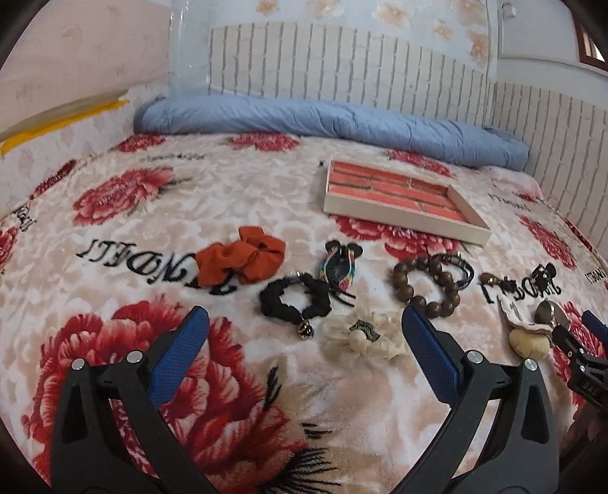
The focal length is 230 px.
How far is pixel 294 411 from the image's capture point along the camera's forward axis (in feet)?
0.448

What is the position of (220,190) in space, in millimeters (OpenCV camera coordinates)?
(-155, -94, 409)

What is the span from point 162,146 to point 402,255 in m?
0.863

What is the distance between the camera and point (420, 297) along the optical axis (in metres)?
0.227

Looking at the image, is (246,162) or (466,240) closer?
(466,240)

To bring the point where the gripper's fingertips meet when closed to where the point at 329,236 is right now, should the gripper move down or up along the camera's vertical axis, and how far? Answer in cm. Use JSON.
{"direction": "up", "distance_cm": 4.3}

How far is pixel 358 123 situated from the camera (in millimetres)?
844

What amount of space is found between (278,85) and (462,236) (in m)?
1.221

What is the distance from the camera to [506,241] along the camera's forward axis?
14.57 inches

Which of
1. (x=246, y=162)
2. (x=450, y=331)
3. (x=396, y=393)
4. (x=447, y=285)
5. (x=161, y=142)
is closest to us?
(x=396, y=393)

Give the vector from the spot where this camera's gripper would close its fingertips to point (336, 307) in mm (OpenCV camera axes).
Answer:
(33, 31, 97)

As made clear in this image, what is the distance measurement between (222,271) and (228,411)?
0.123 m

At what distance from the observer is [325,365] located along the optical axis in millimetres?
171

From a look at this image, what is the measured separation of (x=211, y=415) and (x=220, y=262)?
128 mm

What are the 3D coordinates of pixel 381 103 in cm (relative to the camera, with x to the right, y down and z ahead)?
(45.0, -80.0, 114.0)

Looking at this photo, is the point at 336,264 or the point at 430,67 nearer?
the point at 336,264

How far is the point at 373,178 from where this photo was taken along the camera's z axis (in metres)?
0.543

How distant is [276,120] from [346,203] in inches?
25.86

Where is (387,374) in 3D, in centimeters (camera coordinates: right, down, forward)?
(6.9, 11.0, 16.5)

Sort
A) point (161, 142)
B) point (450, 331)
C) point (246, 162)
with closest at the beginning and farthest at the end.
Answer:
point (450, 331), point (246, 162), point (161, 142)

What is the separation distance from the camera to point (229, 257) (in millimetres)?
197

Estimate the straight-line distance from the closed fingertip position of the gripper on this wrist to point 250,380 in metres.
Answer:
0.084

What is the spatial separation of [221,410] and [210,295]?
119 mm

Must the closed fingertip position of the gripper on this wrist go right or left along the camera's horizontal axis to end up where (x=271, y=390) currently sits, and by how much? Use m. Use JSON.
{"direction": "left", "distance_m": 0.024}

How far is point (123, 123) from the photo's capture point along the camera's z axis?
72.2 cm

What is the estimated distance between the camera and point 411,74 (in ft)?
3.295

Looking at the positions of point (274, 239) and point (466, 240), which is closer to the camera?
point (274, 239)
